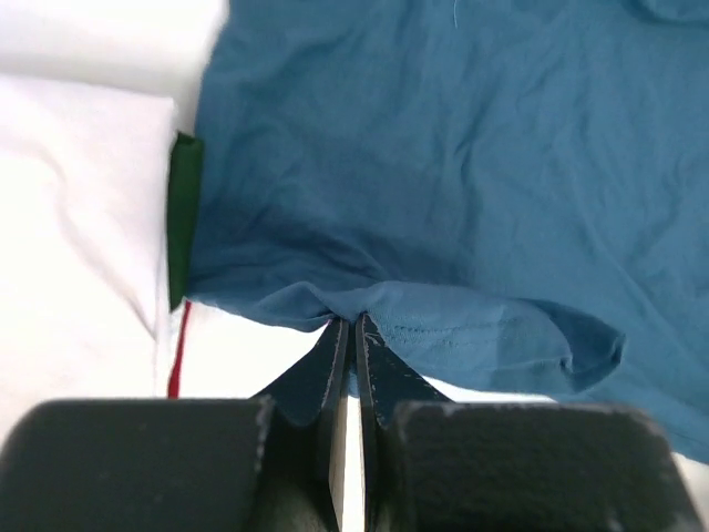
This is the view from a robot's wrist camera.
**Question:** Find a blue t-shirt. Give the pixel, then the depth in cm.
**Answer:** (443,166), 29 cm

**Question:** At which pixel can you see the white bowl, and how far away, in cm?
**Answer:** Not found

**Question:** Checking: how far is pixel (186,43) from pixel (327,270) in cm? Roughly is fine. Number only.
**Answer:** 15

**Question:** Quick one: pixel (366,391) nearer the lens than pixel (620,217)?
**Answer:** Yes

